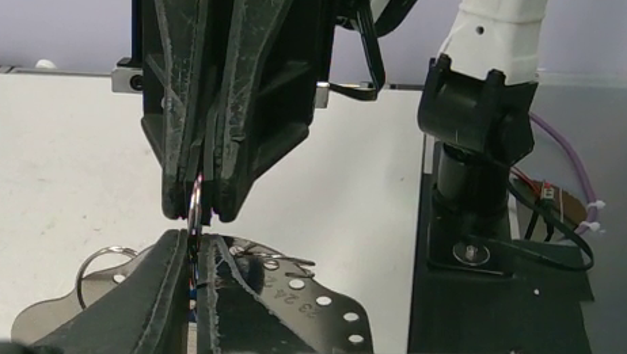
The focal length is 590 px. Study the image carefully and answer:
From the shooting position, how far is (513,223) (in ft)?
1.926

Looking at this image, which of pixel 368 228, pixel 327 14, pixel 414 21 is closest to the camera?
pixel 327 14

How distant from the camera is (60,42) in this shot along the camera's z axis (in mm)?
930

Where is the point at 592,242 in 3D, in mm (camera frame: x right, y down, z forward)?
(242, 58, 564)

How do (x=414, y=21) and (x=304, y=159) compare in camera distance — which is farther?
(x=414, y=21)

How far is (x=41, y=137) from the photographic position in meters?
0.731

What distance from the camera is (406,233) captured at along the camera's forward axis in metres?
0.575

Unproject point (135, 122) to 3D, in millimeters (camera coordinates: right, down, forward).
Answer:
(-237, -72, 753)

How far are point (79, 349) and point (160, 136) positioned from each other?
0.402ft

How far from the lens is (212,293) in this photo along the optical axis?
98 mm

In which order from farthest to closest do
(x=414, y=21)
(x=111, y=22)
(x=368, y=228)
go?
(x=111, y=22)
(x=414, y=21)
(x=368, y=228)

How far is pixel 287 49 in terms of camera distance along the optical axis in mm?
180

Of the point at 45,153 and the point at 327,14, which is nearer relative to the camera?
the point at 327,14

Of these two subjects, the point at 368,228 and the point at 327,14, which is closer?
the point at 327,14

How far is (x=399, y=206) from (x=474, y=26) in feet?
0.639

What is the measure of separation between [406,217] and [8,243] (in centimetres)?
40.5

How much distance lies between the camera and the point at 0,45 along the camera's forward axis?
954 millimetres

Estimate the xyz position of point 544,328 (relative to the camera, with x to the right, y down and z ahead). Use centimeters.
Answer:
(17.4, 11.6, 48.2)

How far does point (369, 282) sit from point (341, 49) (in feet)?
1.339

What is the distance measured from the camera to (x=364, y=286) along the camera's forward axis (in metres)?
0.520

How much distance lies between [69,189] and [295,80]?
1.746ft

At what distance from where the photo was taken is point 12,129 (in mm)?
749

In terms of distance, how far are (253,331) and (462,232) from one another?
502 mm
